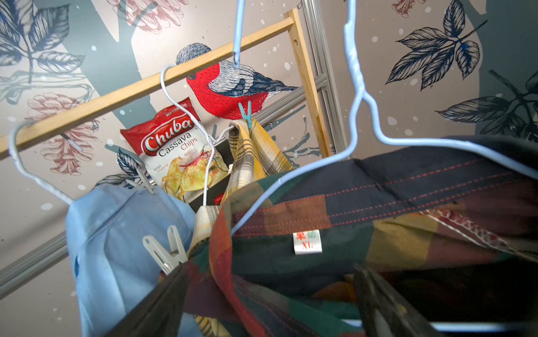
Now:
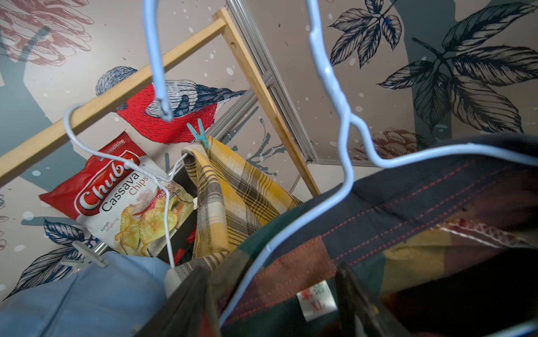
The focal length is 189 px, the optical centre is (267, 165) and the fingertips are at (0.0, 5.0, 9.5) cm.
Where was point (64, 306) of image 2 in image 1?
[127, 204]
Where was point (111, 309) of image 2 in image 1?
[153, 222]
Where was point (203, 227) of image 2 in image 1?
[233, 186]
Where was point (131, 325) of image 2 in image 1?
[164, 240]
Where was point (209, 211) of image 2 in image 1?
[240, 175]
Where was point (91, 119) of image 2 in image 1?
[175, 78]
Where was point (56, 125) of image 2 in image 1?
[152, 77]
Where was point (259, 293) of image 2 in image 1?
[264, 222]
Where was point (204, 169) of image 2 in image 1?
[244, 142]
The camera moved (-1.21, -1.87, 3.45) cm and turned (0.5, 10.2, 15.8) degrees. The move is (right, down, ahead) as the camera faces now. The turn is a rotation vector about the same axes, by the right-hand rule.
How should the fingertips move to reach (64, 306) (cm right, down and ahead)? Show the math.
Match in image 1: (127, 204)
Lens distortion: small, but non-square pixels can throw off triangulation
Depth by eye ≈ 17.2 cm
Right of the camera ≈ -18.6 cm
Down from the camera ≈ 12.1 cm
From the fingertips = (right, down, depth) - fingertips = (-18.6, 12.1, 17.2) - (0.0, 5.0, 9.5) = (-18.6, 7.1, 7.7) cm
Would closing now pinch that exact spot? no
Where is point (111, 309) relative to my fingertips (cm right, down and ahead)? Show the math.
Match in image 1: (153, 222)
Lens distortion: small, but non-square pixels can throw off triangulation
Depth by eye ≈ 20.5 cm
Right of the camera ≈ -17.0 cm
Down from the camera ≈ 14.7 cm
From the fingertips = (right, down, depth) - fingertips = (-17.0, 14.7, 20.5) - (0.0, 5.0, 9.5) = (-17.0, 9.7, 11.0) cm
Would closing now pinch that exact spot? no
